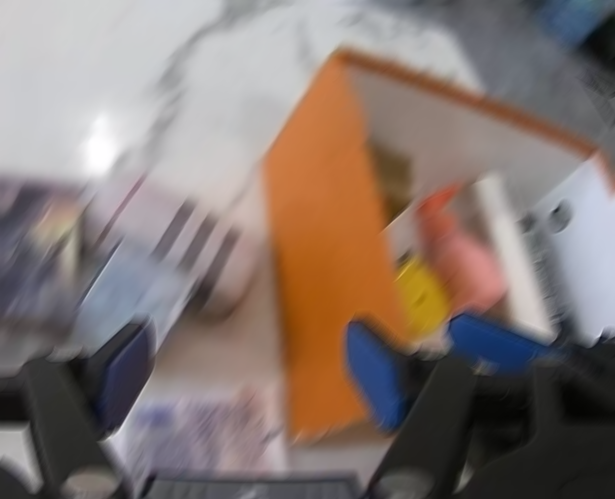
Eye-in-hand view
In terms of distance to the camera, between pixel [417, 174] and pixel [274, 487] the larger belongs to pixel [417, 174].
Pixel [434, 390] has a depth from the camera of 9 centimetres.
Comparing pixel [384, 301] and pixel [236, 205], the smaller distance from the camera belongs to pixel [384, 301].
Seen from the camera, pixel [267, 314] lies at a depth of 33 centimetres.
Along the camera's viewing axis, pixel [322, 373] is 28 centimetres out.
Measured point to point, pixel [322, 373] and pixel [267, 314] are 7 centimetres apart.
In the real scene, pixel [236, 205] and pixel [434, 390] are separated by 29 centimetres, point to point.
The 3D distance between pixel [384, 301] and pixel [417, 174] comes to 22 centimetres.
